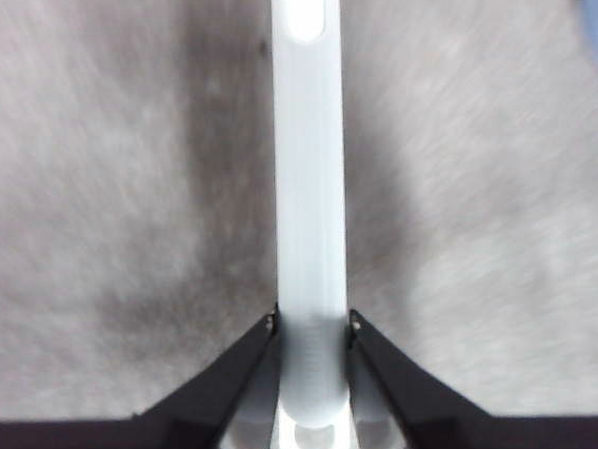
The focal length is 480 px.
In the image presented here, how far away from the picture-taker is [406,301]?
0.514ft

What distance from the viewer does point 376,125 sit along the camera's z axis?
0.529 feet

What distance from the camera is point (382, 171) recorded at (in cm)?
16.0

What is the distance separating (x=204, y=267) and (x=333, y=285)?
51 mm

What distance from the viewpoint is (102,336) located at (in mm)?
146

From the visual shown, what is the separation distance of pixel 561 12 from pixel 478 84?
0.143 feet

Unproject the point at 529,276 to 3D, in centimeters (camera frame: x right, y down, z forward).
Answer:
(7.9, 1.8, 16.2)

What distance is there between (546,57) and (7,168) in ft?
0.601

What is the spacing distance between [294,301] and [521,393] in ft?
0.309

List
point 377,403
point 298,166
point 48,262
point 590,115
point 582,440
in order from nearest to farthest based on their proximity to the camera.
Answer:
point 582,440, point 377,403, point 298,166, point 48,262, point 590,115

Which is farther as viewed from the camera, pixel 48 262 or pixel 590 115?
pixel 590 115

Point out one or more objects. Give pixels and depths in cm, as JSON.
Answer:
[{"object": "pale handle", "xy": [311, 187], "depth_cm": 11.6}]

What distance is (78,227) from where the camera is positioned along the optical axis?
148 millimetres

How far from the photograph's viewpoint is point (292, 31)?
11.6 cm

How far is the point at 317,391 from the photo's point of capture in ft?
0.379

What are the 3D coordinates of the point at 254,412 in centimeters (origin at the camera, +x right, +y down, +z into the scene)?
(-0.9, 3.9, 9.9)

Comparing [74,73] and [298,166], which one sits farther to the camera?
[74,73]

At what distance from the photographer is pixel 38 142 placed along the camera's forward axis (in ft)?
0.491
